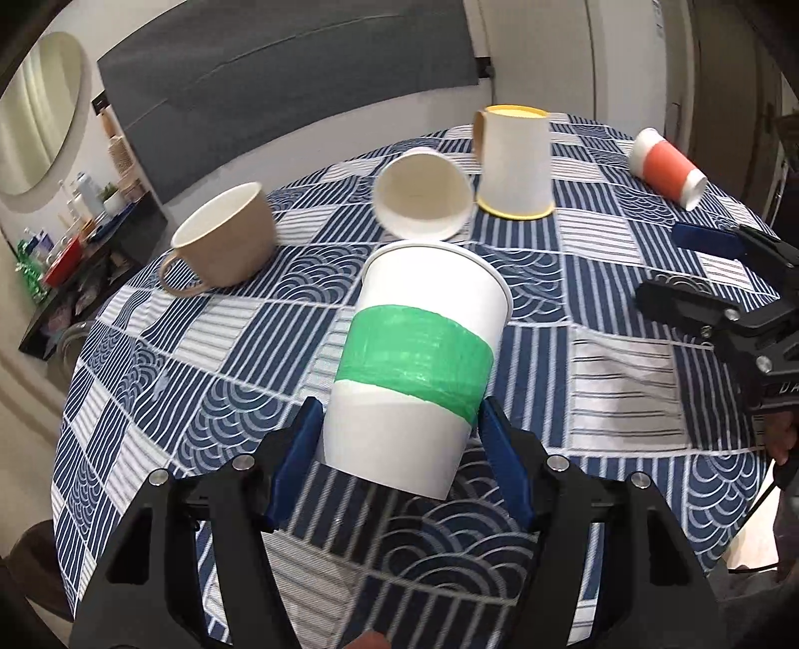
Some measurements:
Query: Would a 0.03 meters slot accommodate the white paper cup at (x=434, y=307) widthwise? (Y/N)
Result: N.
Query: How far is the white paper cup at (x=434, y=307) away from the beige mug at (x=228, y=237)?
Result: About 0.198 meters.
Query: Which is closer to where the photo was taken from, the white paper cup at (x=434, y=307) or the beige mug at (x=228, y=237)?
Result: The white paper cup.
